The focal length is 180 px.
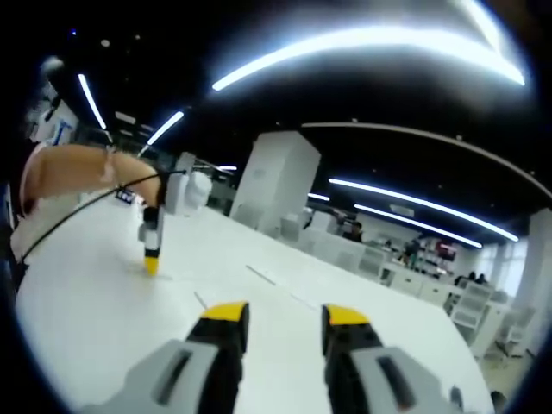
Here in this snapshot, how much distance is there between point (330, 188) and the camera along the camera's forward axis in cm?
483.3

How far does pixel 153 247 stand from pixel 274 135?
359.0cm

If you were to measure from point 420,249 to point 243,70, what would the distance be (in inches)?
199.97

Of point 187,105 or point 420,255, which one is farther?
point 420,255

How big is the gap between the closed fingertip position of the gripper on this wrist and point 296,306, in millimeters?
271

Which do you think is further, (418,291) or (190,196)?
(418,291)

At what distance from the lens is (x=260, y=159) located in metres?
3.457

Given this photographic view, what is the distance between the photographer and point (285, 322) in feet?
0.951

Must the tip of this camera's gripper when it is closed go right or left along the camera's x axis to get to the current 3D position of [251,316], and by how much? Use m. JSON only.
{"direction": "left", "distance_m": 0.066}

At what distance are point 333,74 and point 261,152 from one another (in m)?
2.142

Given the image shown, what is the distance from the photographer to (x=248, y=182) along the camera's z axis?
3512 millimetres

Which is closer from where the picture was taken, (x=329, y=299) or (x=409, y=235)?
(x=329, y=299)

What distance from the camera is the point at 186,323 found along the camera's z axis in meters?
0.196

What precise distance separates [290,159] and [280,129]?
679mm

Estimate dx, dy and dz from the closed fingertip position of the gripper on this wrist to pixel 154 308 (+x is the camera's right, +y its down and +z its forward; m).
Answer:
(-0.199, 0.079, 0.063)

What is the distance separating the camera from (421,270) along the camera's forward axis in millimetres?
3325

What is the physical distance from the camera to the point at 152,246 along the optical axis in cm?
24.4

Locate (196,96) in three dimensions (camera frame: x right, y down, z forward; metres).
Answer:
(-1.654, -2.318, 2.591)

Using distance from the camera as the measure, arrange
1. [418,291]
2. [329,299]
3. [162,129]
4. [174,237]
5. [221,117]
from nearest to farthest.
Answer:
1. [329,299]
2. [174,237]
3. [418,291]
4. [221,117]
5. [162,129]

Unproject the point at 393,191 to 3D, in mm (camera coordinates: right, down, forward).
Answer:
(2792, -661, 3912)

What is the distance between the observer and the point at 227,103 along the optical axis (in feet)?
9.001

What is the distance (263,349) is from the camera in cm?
20.2

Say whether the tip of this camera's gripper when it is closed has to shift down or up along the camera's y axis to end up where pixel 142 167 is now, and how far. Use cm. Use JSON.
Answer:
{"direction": "up", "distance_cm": 13.4}

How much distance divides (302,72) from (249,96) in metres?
1.083

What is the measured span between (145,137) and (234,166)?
11.329 ft

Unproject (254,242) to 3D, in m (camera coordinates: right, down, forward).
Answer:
(-0.132, 0.121, 0.844)

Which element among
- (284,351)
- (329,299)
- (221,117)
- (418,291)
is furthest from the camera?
(221,117)
